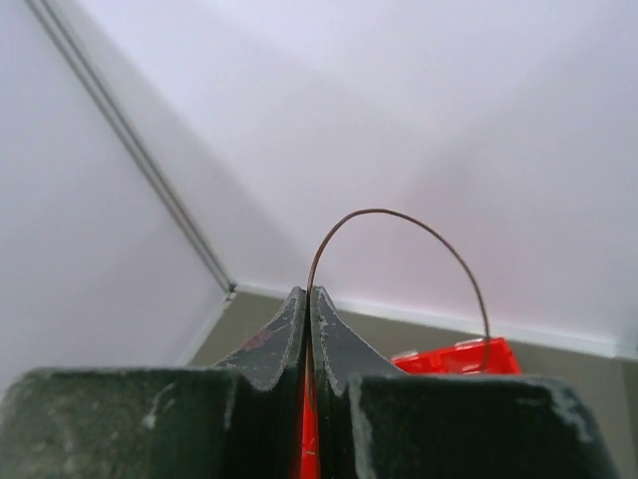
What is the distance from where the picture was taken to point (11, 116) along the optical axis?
25.09 inches

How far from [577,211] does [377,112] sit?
0.315 meters

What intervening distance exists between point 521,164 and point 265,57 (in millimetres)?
399

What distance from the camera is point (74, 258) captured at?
74.4 cm

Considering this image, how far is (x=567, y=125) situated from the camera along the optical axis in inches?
18.60

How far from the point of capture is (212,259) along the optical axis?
3.414 feet

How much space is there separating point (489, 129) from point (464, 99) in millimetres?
54

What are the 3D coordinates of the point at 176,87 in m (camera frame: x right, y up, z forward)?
(-0.254, 0.278, 0.695)

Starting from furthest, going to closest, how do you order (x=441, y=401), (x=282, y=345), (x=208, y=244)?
(x=208, y=244) → (x=282, y=345) → (x=441, y=401)

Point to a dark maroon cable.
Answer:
(404, 217)

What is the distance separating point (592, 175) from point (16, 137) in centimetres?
87.8

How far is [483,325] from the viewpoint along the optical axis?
2.540 ft

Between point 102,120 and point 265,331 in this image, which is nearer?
point 265,331

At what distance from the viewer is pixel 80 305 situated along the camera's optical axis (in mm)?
760

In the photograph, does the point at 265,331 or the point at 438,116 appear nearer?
the point at 265,331

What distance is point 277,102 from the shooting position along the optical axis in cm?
62.7

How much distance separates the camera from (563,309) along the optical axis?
672mm

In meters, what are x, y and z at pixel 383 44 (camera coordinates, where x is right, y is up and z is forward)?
(0.083, 0.255, 0.499)
